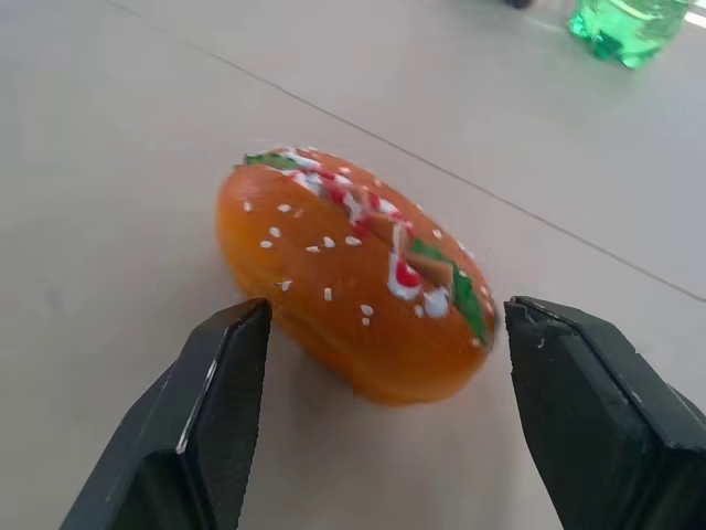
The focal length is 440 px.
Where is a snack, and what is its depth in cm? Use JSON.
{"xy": [386, 298], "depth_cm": 9.3}
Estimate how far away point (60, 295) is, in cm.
10.7
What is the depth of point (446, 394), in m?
0.101
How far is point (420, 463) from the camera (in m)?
0.099
